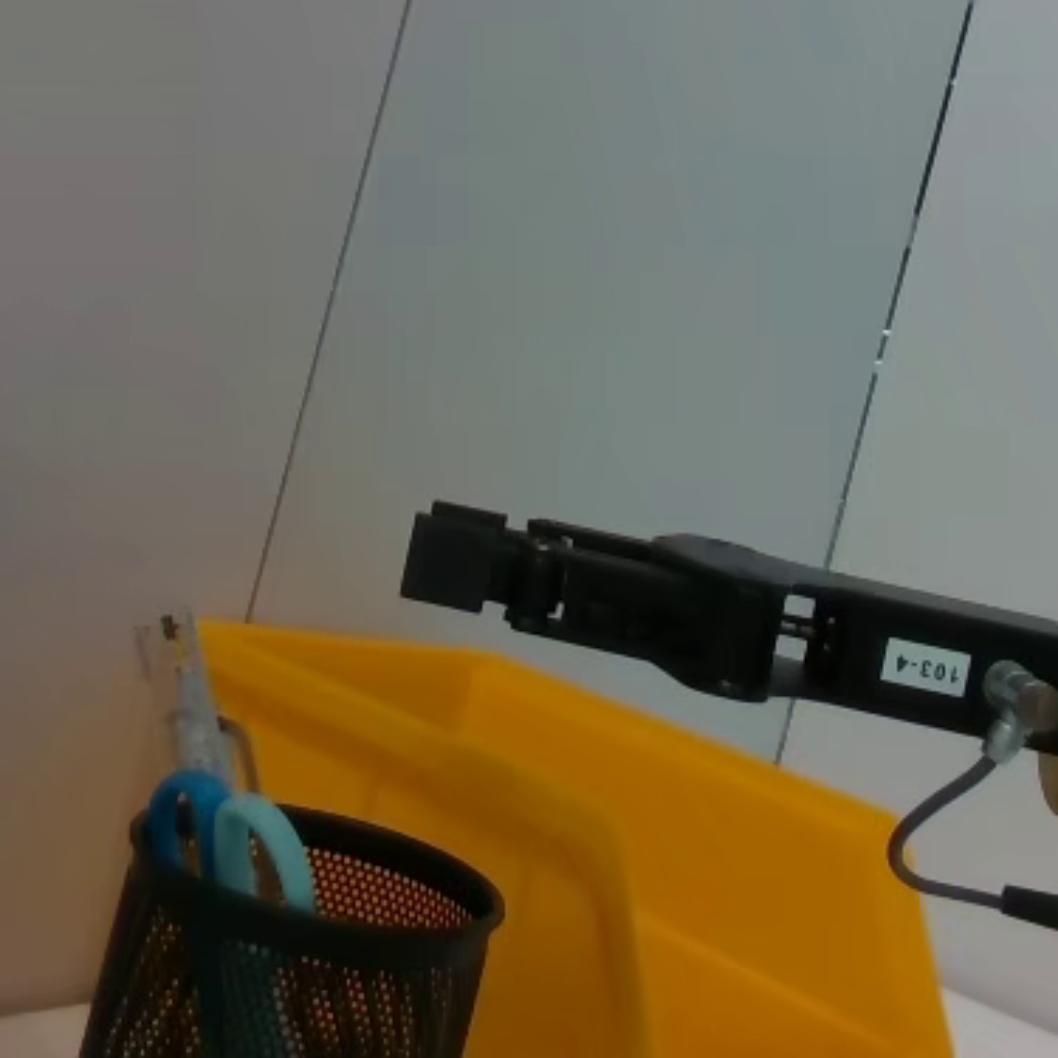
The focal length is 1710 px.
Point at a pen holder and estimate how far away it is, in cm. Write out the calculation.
Location: (215, 971)
Opposite edges: (114, 932), (489, 932)
Size in the image = 489 − 114 = 375 px
Physical size ≈ 7.7 cm
Depth = focal length × physical size ÷ size in the image = 1710 × 7.7 ÷ 375 = 35.1 cm
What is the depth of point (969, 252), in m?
0.884
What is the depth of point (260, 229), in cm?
54.1
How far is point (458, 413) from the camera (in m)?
0.635
